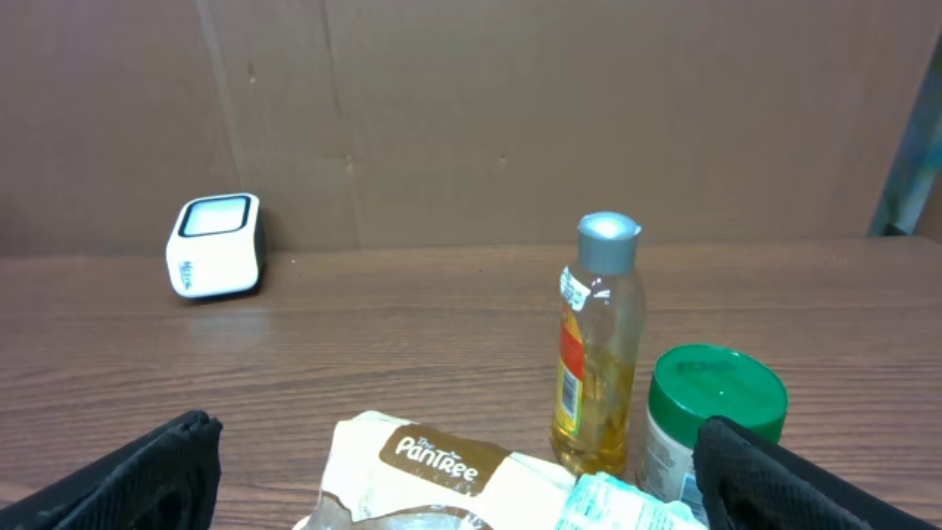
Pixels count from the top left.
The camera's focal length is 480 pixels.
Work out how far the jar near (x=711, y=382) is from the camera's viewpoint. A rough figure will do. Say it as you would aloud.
Twenty-five centimetres

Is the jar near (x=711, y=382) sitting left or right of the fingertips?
Right

